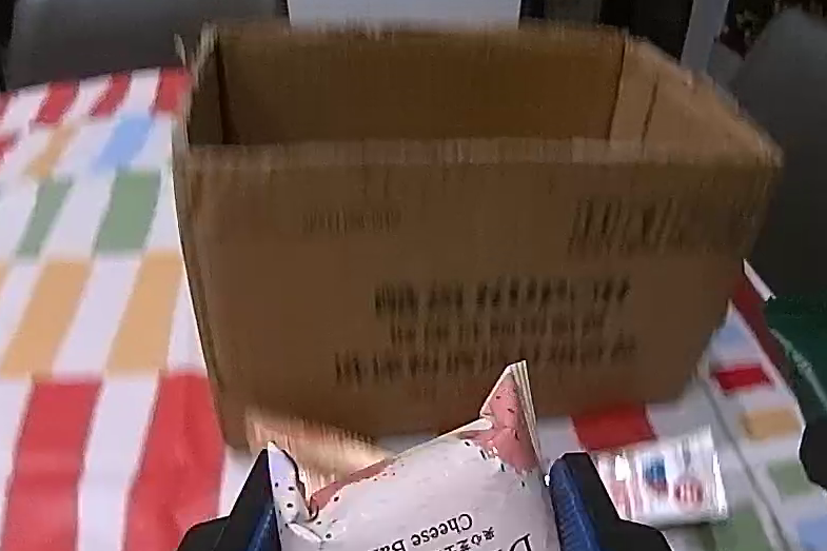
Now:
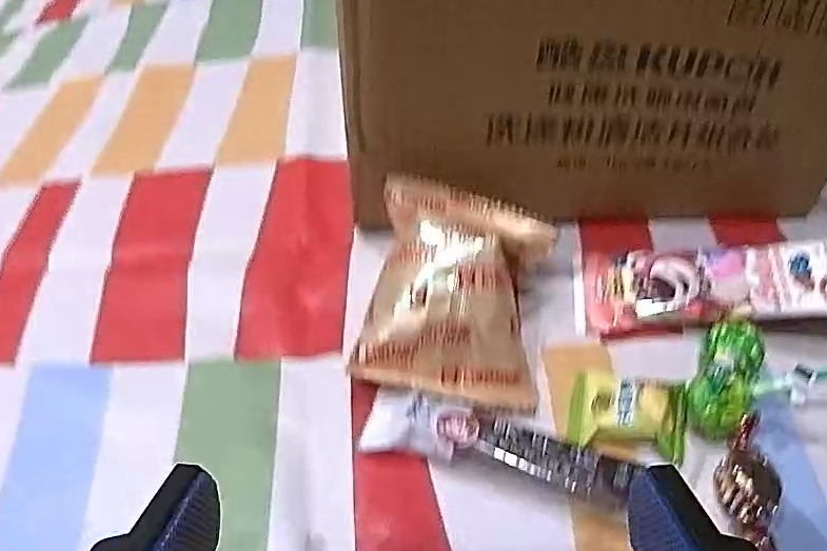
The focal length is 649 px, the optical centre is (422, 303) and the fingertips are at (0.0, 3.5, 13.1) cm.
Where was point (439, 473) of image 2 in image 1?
out of view
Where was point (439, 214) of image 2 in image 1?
[292, 451]
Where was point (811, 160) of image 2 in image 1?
[675, 353]
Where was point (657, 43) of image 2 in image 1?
[495, 280]
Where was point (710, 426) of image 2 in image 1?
out of view
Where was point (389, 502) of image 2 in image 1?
out of view
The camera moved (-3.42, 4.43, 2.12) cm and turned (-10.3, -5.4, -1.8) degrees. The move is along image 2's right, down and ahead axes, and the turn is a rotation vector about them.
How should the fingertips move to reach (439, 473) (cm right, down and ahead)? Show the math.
Same point in image 1: out of view, so can't triangulate
Depth ≈ 21.0 cm
Right of the camera = (x − centre x) × depth ÷ focal length = (439 − 422) × 21.0 ÷ 649 = 0.6 cm
Down from the camera = (y − centre y) × depth ÷ focal length = (473 − 303) × 21.0 ÷ 649 = 5.5 cm
Offset = (right, down, depth) − fingertips = (0.6, 5.5, 21.0) − (0.0, 3.5, 13.1) = (0.6, 2.0, 7.9) cm
Between the fingers? no
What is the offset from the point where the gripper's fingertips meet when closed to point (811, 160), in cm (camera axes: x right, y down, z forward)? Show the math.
Same point in image 1: (675, 353)
Lens distortion: too large to triangulate
Depth ≈ 25.8 cm
Right of the camera ≈ 18.1 cm
Down from the camera ≈ -6.6 cm
Offset = (right, down, depth) − fingertips = (18.1, -6.6, 25.8) − (0.0, 3.5, 13.1) = (18.1, -10.1, 12.7) cm
Between the fingers? no
